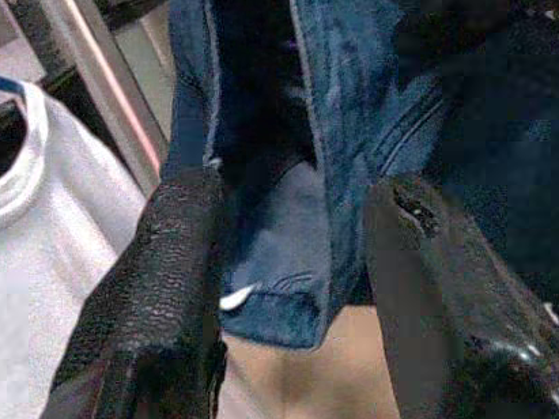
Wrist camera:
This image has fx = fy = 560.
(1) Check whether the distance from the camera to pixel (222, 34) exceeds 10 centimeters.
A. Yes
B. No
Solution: A.
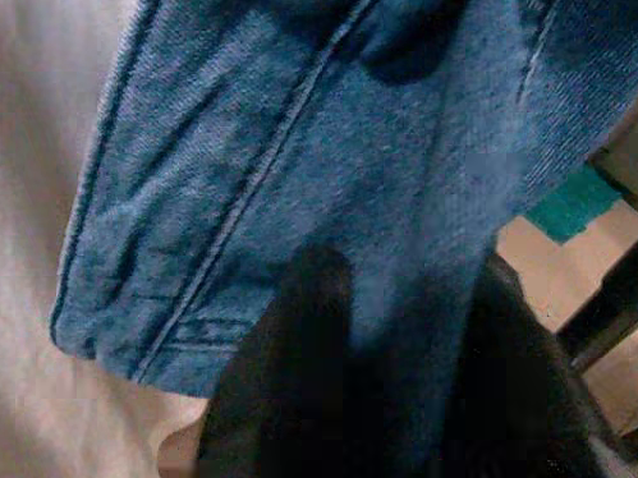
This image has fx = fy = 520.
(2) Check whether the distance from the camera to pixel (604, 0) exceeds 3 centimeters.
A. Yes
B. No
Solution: A.
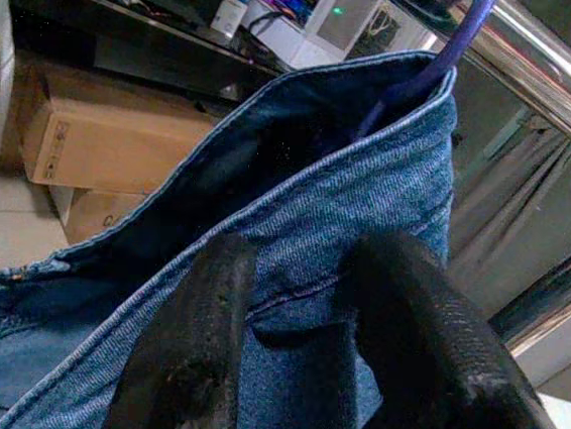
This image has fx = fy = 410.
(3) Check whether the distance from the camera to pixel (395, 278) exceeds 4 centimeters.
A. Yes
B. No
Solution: A.
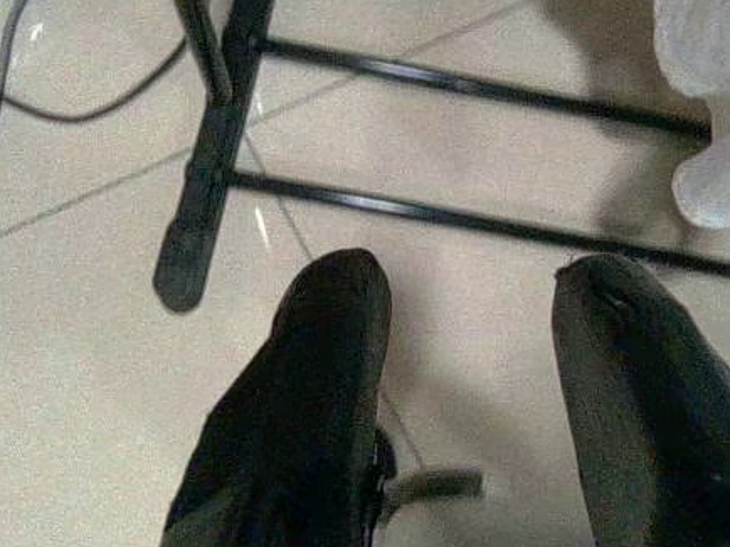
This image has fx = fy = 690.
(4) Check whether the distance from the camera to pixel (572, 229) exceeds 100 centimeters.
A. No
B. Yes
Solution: A.
